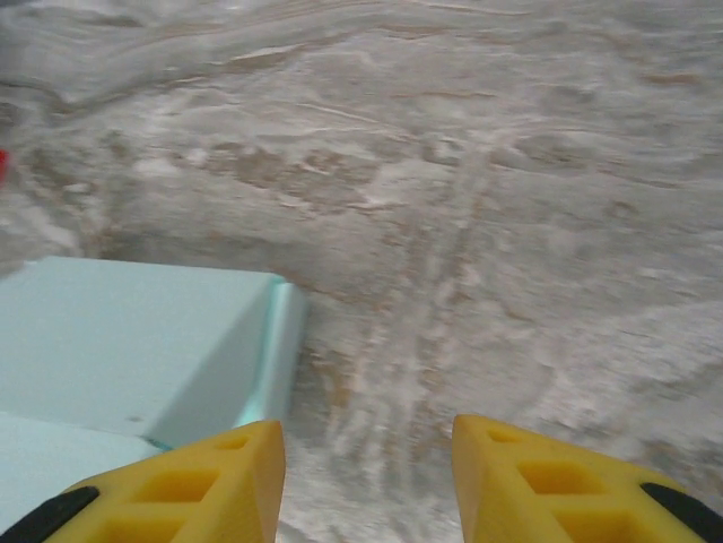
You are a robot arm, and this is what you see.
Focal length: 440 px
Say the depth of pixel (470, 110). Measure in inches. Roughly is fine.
approximately 11 inches
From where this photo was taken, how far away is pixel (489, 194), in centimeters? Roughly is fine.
approximately 25 centimeters
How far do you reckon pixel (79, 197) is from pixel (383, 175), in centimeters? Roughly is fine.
approximately 22 centimeters
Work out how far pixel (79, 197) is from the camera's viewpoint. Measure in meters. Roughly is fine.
approximately 0.31 meters
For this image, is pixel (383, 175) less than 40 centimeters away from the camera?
yes
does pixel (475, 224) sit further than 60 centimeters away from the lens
no
